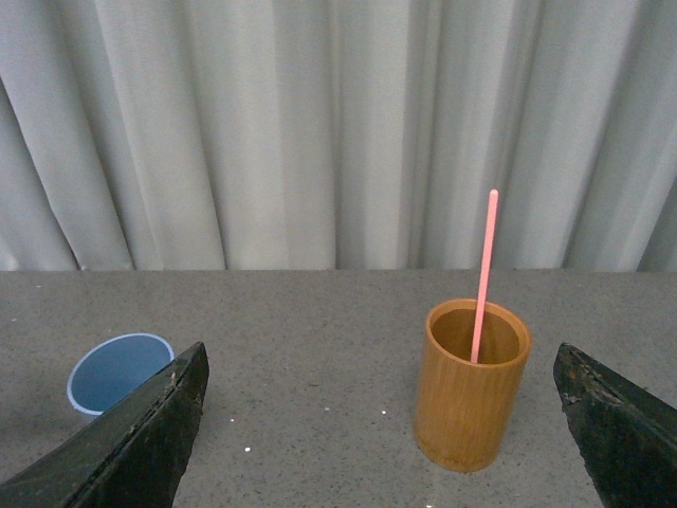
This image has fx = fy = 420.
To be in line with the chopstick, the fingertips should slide 0.115 m right.
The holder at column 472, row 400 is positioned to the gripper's right.
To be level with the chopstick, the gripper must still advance 0.225 m.
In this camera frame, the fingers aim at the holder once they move down.
